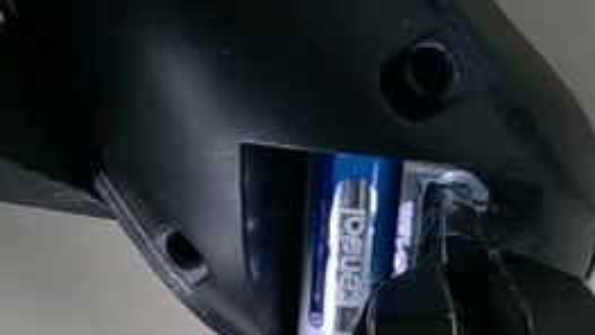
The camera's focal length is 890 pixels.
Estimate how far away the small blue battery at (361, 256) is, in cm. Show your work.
Real size: about 1.1 cm
Endpoints: (306, 253), (392, 259)
Size in pixels = sqrt((392 - 306)^2 + (259 - 253)^2) = 86 px
Depth = focal length * real size / size in pixels = 890 * 1.1 / 86 = 11.4 cm
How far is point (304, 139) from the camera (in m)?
0.10
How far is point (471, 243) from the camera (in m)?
0.11
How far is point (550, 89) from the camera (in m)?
0.11
